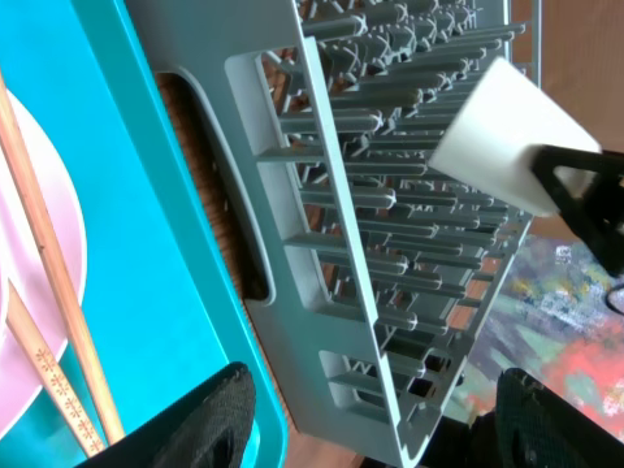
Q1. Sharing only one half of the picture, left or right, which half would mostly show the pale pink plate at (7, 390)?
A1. left

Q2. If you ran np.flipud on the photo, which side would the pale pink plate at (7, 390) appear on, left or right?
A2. left

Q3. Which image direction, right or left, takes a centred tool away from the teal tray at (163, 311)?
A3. right

